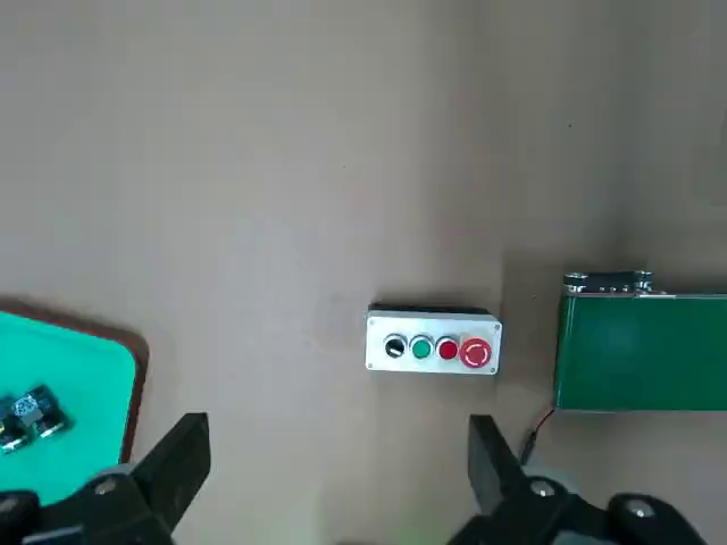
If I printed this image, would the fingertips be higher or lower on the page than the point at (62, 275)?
Lower.
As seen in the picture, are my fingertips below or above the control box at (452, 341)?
Below.
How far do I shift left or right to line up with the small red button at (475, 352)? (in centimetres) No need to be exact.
Right: 14 cm.
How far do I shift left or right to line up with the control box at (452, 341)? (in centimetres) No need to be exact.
Right: 11 cm.
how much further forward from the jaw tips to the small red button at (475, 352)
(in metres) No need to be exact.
0.38 m.
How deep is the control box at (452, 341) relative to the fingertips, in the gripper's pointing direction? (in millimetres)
392 mm.
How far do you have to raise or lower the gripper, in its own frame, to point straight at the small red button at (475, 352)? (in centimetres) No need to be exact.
Down: 9 cm.
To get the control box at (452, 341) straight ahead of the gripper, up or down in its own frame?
Down.
